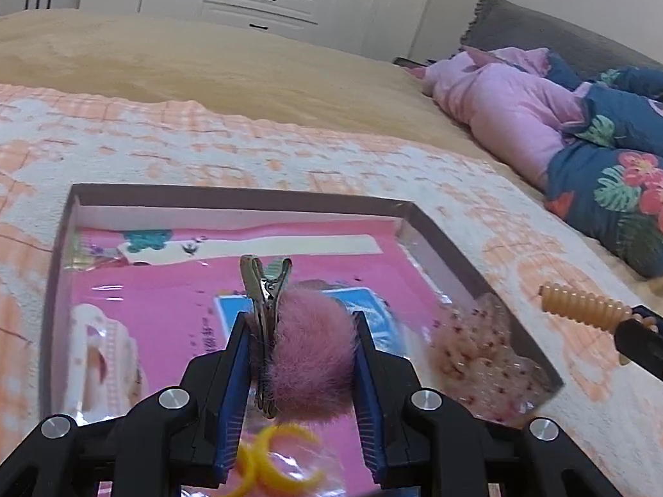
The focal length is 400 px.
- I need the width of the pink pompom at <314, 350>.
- 0.8 inches
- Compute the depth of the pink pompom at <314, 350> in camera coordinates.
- 3.8 inches
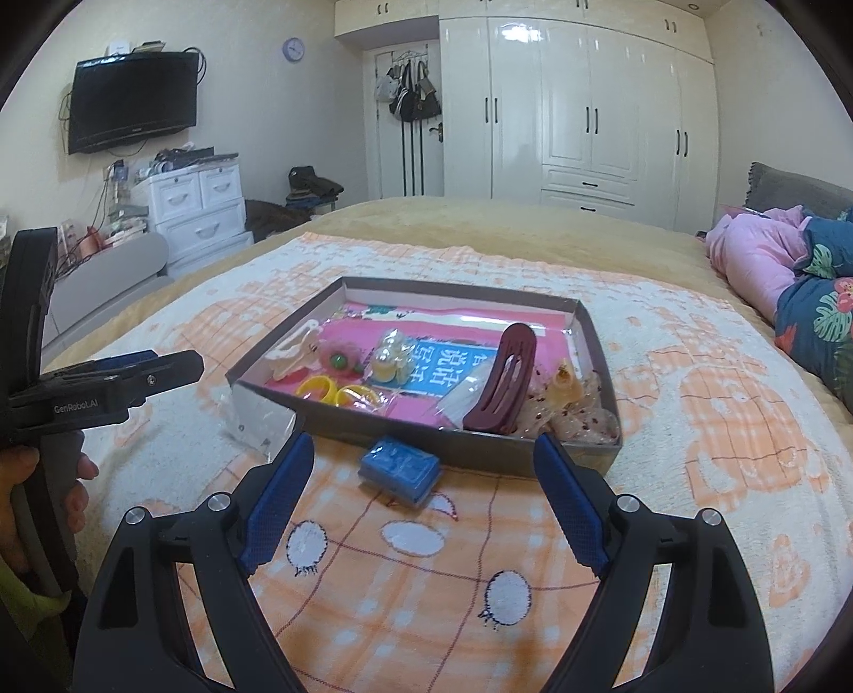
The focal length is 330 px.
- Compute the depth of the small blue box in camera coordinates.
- 7.2 inches
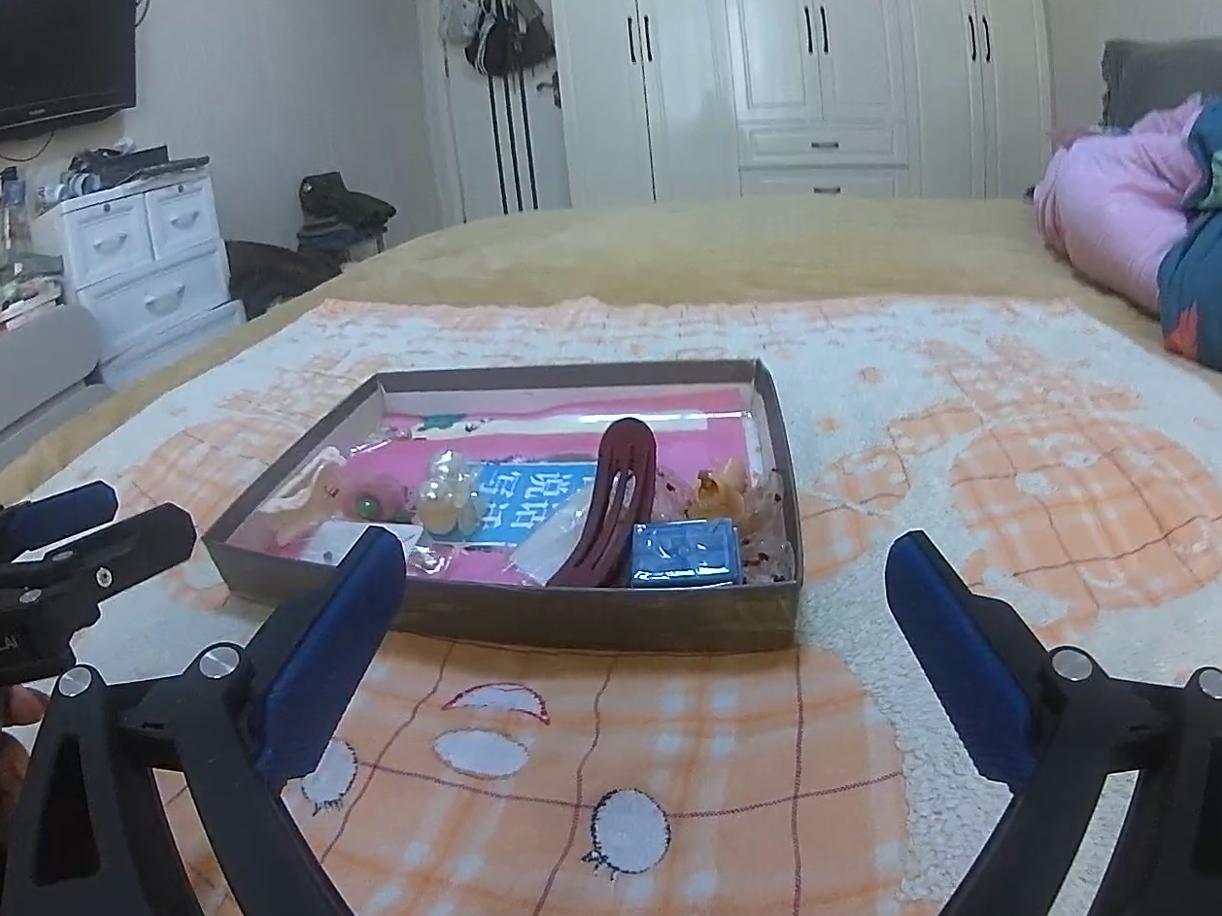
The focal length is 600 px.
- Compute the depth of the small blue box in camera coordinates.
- 8.9 inches
